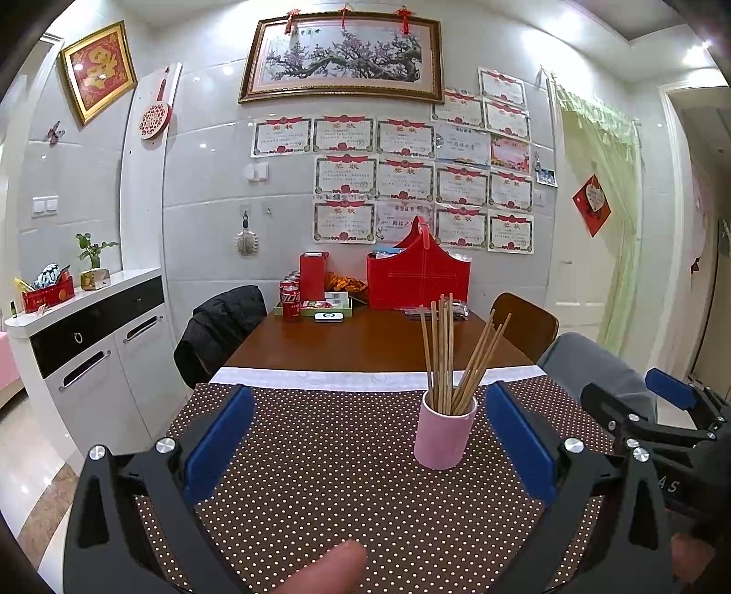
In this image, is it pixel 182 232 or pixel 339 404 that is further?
pixel 182 232

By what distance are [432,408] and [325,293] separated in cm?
83.9

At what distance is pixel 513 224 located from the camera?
1.227m

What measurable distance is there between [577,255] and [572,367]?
46.01 inches

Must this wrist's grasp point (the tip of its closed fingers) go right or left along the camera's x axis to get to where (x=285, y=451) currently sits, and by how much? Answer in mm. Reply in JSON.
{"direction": "left", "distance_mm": 131}

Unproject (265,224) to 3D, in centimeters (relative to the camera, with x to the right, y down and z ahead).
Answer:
(-46.6, -37.2, 118.3)

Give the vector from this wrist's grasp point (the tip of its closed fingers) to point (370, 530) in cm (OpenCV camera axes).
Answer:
(0.4, 24.3, 13.8)

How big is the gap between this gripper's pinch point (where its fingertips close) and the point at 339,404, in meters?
0.429

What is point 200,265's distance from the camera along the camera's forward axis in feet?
3.988

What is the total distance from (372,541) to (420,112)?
4.746ft

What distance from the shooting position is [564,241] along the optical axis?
1339 millimetres

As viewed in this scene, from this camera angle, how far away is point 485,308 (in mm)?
1343

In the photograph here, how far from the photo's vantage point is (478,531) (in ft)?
0.810

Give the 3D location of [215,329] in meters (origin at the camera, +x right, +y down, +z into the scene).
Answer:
(-0.466, 0.070, 0.773)

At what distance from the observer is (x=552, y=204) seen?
1200mm

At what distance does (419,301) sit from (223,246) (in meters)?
0.939

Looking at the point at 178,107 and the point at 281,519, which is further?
the point at 178,107

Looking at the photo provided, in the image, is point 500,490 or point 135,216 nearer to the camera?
point 500,490

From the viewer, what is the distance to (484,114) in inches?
41.73

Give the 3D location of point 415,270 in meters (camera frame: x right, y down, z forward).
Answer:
(0.182, -0.139, 1.067)

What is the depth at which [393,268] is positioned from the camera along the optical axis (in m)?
1.070

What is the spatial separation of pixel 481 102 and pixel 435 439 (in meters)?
1.458

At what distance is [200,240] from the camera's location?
1.180m

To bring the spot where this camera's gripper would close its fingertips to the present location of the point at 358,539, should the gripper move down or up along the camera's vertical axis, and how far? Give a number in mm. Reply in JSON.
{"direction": "down", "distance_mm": 247}

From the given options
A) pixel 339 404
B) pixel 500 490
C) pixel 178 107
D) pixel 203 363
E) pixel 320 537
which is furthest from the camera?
pixel 178 107

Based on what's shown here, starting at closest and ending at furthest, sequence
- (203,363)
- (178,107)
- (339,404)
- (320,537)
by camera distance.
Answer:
(320,537) < (339,404) < (203,363) < (178,107)

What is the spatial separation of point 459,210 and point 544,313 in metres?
0.607
